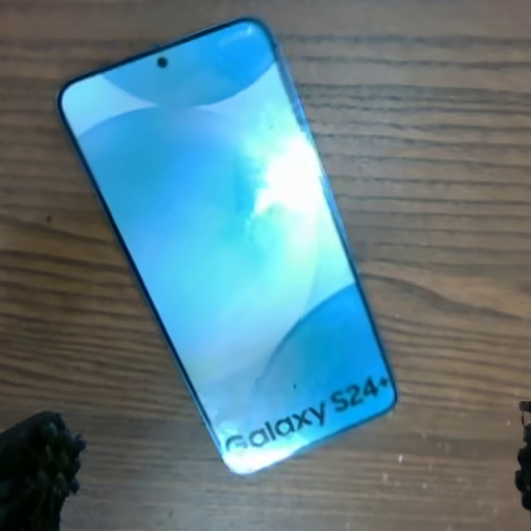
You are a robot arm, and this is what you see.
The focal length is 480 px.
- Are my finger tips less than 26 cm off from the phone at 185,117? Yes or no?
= Yes.
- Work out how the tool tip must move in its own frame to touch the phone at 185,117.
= 3.8 cm left, 4.6 cm up, 9.5 cm forward.
